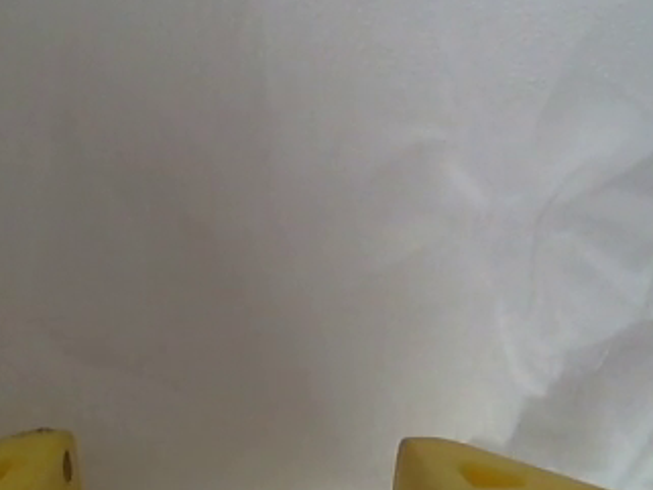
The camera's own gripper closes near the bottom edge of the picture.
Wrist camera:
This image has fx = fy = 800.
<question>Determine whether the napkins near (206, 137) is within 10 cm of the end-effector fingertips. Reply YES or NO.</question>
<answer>YES</answer>
